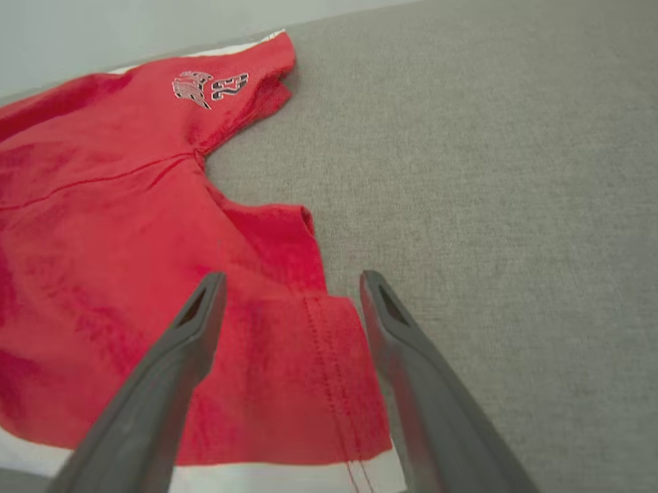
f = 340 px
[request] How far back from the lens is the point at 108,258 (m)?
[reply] about 0.171 m
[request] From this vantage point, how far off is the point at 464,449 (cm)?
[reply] about 5.8 cm
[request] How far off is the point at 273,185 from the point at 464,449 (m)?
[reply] about 0.160 m
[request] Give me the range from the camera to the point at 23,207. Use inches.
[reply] about 7.7 in
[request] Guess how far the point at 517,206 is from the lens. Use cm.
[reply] about 16.4 cm
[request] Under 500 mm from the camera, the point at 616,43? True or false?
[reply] true
